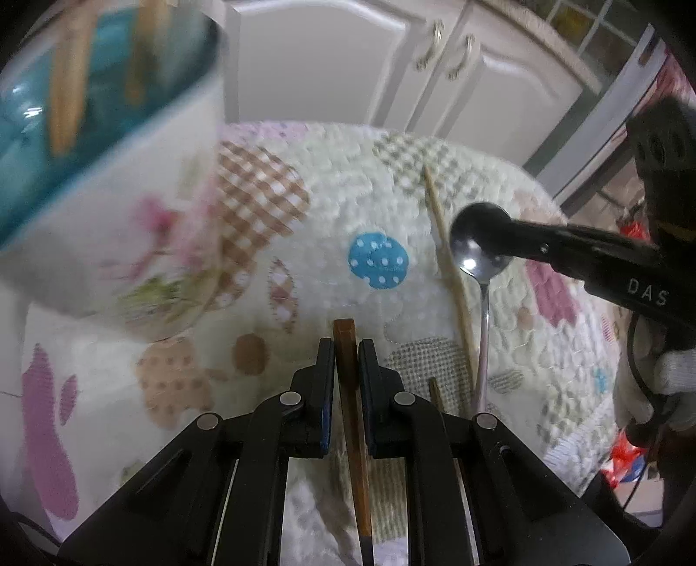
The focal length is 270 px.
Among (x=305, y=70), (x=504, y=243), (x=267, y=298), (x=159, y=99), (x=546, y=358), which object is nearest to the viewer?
(x=159, y=99)

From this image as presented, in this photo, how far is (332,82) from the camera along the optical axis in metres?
0.367

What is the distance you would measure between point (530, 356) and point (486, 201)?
0.501 feet

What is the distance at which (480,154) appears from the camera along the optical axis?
270 millimetres

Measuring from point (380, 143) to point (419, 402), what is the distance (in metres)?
0.227

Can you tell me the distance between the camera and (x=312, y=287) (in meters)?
0.153

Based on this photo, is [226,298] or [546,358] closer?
[226,298]

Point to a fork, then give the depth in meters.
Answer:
(353, 427), 0.115 meters

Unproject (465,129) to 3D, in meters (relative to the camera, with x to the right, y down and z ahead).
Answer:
(0.283, -0.361, 0.501)

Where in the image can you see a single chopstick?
[448, 265]

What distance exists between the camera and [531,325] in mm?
180

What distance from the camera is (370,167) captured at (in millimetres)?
208

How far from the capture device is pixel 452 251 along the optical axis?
13.7 centimetres

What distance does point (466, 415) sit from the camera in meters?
0.137

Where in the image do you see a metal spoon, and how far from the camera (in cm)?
(478,248), 12.8 cm

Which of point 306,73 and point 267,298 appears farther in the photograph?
point 306,73

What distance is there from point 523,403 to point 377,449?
5.88 inches

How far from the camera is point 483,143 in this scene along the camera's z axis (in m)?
0.547

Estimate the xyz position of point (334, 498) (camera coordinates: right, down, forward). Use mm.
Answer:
(-5, 108, 104)

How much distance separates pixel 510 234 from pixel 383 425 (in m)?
0.108
